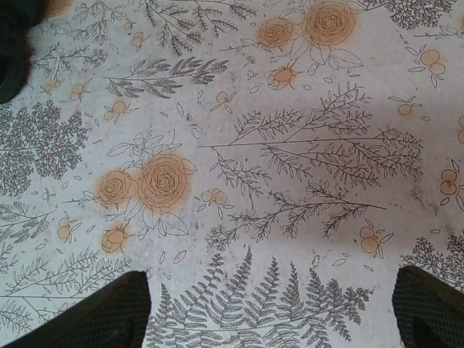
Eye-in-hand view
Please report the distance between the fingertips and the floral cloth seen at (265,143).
14.6cm

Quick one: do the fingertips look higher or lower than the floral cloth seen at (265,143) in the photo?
lower

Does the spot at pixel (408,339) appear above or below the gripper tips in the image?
below

